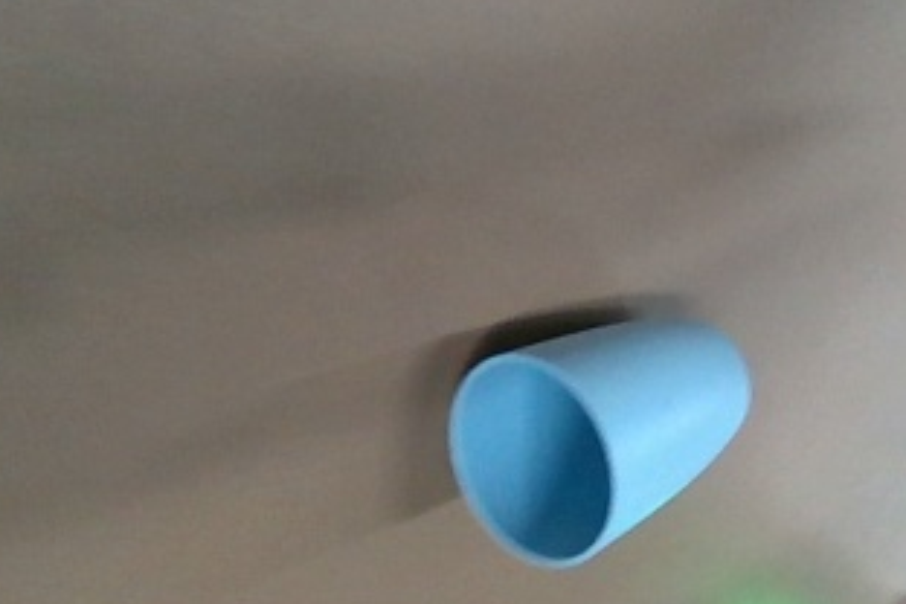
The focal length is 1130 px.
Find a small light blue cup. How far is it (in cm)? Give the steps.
Position in the image: (550, 454)
Edge pixels: (460, 482), (747, 398)
Apparent size = √((747 - 460)² + (482 - 398)²) = 299 px
Physical size ≈ 12.1 cm
Distance = focal length × physical size / apparent size = 1130 × 12.1 / 299 = 45.7 cm
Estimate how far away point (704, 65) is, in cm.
42.3
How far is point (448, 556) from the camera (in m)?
0.454
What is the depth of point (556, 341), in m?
0.409
